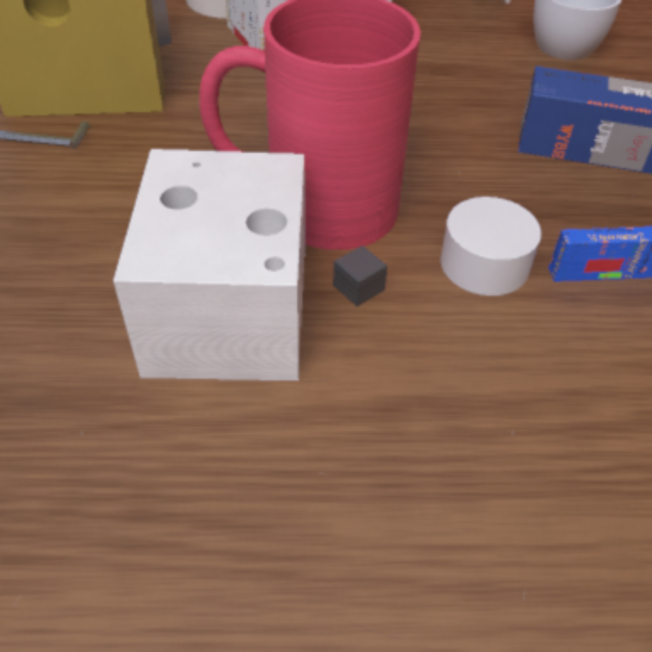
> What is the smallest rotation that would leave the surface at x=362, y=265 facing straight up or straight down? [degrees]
1 deg
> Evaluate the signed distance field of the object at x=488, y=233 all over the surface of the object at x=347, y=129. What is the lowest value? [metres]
0.03 m
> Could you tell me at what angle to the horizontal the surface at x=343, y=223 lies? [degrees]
90 deg
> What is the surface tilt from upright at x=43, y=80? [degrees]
0 deg
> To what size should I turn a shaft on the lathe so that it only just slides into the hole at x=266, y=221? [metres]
0.02 m
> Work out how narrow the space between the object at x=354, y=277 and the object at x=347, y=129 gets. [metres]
0.02 m
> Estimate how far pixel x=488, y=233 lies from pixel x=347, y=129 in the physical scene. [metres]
0.09 m
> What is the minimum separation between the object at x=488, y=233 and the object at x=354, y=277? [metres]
0.04 m
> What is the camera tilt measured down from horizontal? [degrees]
49 deg
